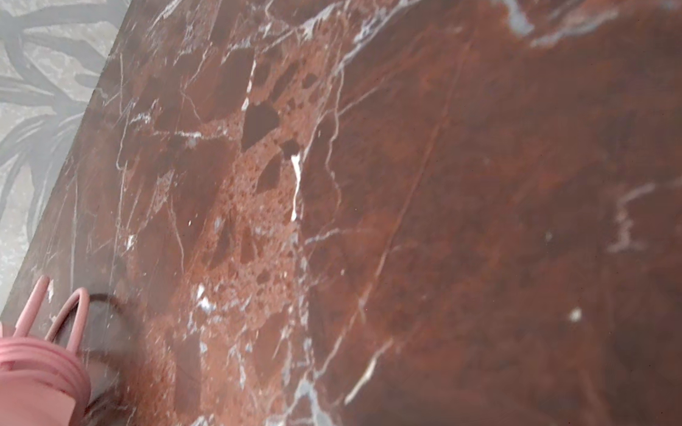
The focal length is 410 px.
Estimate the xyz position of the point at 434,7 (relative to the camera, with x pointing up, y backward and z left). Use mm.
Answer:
(58, -142, -26)

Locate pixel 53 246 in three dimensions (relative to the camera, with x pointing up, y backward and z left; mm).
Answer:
(-33, -401, 320)

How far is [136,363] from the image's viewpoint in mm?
189

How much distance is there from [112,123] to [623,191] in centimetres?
41.4

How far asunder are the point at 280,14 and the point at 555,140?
0.509 feet

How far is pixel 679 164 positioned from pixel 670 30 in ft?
0.09

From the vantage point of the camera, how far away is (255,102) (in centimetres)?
19.8

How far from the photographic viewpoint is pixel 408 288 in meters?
0.11

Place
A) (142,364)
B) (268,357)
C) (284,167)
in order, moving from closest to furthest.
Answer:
1. (268,357)
2. (284,167)
3. (142,364)

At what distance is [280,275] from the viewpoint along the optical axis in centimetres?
14.3

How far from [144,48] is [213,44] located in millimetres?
179

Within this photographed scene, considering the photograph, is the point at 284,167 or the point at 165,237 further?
the point at 165,237

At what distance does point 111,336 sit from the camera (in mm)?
220

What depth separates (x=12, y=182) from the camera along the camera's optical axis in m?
0.53

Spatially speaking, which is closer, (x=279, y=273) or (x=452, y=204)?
(x=452, y=204)

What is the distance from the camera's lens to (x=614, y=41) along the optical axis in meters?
0.10

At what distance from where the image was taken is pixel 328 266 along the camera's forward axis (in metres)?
0.13

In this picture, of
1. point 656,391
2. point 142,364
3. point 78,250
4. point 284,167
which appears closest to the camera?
point 656,391

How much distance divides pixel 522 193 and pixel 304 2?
0.14m

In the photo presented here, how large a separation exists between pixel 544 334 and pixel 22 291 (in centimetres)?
56.5

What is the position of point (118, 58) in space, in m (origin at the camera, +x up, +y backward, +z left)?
(0.175, -0.468, 0.270)

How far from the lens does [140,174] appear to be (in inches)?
10.89

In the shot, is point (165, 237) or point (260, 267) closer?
point (260, 267)
